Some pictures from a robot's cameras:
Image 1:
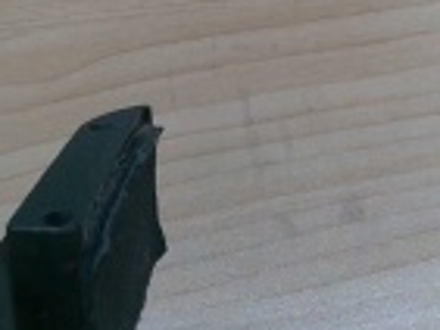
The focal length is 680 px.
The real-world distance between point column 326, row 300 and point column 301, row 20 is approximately 82mm.
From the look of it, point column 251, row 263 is 157mm from the camera.
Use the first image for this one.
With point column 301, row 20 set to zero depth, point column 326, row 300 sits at -39mm.
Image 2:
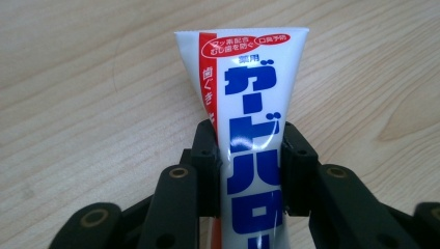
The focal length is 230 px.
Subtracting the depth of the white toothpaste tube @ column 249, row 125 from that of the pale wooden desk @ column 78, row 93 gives 44mm.
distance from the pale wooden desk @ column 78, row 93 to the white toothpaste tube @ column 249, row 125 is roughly 103mm
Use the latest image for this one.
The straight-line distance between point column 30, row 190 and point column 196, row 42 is 115mm.
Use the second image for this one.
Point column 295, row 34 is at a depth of 85mm.
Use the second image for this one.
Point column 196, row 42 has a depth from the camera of 86mm.
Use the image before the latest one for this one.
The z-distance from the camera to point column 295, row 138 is 172mm.
